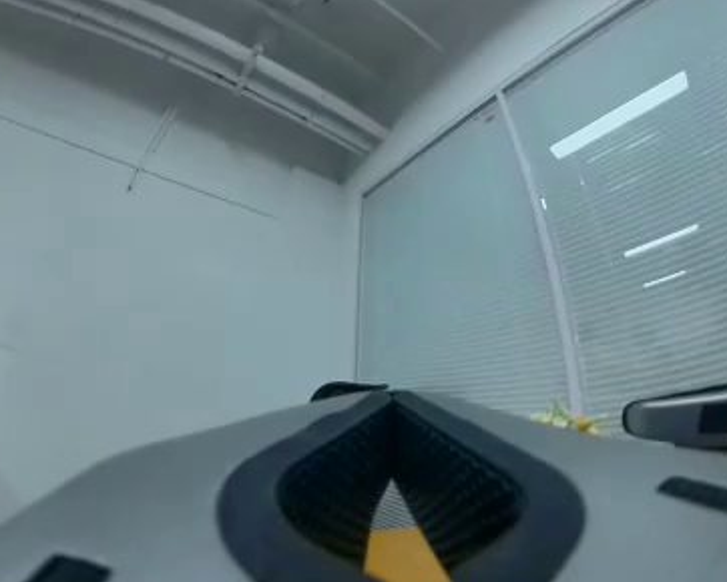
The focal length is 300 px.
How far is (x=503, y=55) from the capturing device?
1144mm

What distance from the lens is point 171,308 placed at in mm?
1407

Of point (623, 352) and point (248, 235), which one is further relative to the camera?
point (248, 235)

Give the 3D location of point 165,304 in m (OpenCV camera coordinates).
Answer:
(-0.981, 0.087, 1.395)

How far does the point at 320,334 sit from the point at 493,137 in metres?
1.431

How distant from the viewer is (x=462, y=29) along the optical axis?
1439mm

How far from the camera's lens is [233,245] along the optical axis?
1677 mm

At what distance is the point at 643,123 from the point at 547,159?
1.187 ft

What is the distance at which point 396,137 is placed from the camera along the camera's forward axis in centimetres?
178.2

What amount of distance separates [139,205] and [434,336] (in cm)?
162.3

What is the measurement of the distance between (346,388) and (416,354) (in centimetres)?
38.7

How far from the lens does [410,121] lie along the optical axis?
1.696 metres

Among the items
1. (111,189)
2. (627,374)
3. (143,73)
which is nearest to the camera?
(627,374)

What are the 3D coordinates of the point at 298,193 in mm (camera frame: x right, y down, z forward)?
(-463, -670, 2023)

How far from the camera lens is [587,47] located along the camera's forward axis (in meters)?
0.793

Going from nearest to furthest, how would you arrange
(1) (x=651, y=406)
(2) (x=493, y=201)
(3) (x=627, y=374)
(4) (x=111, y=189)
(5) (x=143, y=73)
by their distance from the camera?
(1) (x=651, y=406) → (3) (x=627, y=374) → (2) (x=493, y=201) → (4) (x=111, y=189) → (5) (x=143, y=73)

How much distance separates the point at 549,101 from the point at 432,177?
0.667 m

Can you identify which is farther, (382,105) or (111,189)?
(382,105)

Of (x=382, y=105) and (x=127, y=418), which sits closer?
(x=127, y=418)

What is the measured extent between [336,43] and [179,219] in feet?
6.178

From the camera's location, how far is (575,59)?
2.761 ft

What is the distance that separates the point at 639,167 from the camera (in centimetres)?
65.7

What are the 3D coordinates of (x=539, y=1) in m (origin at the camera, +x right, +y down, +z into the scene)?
(0.885, -1.464, 0.971)
